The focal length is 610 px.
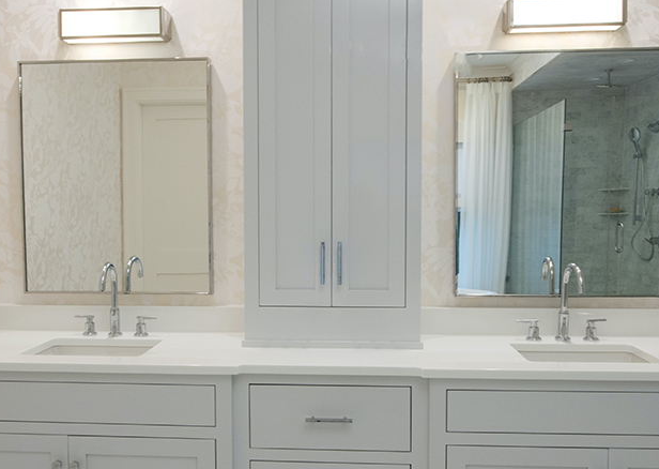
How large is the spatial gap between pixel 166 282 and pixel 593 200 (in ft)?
5.50

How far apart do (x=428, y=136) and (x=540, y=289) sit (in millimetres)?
719

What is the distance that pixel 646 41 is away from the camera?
7.00 feet

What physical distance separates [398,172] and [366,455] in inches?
34.8

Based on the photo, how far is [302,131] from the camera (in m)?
2.03

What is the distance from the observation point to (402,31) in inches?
77.0

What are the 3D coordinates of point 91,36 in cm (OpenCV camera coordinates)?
(-89, -76, 247)

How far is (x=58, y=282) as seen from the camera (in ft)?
8.46

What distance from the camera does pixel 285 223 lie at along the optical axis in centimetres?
206

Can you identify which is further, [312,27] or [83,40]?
[83,40]

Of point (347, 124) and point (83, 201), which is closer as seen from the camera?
point (347, 124)

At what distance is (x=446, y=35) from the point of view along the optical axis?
225cm

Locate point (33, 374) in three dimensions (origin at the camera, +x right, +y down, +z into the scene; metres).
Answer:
(-0.89, 0.43, 2.03)

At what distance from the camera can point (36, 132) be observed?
2.55 metres

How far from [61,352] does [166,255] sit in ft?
1.64

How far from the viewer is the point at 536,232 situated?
222 cm

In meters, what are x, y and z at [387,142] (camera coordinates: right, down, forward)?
(0.20, -0.30, 1.98)

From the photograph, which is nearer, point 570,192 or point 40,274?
point 570,192

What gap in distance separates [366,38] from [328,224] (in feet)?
2.03

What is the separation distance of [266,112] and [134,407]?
1.01 m

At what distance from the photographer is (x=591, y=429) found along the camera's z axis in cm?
171
